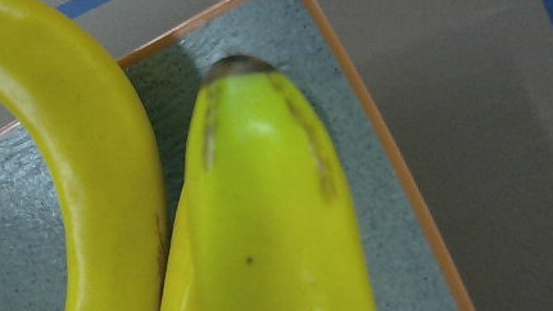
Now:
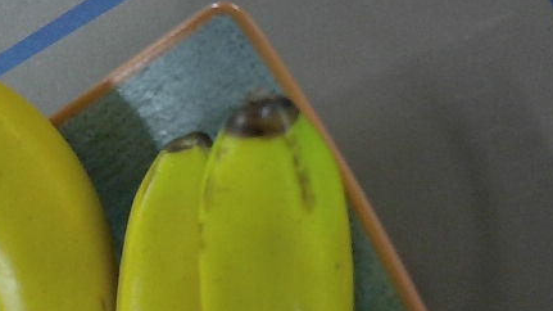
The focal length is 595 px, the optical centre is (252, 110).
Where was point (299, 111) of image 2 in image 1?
moved
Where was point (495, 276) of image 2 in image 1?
[482, 225]
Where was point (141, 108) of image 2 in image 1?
[197, 60]
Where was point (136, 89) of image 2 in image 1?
[195, 42]
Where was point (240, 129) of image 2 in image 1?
moved
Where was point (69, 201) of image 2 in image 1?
[133, 130]
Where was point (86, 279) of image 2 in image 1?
[141, 199]
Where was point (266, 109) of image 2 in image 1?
moved
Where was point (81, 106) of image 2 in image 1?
[141, 53]
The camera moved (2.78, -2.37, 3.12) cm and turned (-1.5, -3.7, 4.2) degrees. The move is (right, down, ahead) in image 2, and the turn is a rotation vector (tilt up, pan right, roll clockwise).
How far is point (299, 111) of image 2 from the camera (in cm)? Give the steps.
In image 1: it moved, so can't triangulate
Depth by eye ≈ 13.9 cm
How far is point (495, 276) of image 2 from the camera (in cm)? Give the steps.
In image 1: (482, 225)
Lens distortion: small
Without the rotation = (482, 225) rotated by (1.5, 3.7, -4.2) degrees = (534, 193)
Parallax in y = 193 - 276 = -83 px
Pixels from centre = 193 - 110 = 83 px
Depth = (focal length * move down - pixels from centre * move ahead) / parallax = (595 * (-2.37) - 83 * 3.12) / (-83) = (-1410.15 - 258.96) / (-83) = -1669.11 / (-83) = 20.1 cm
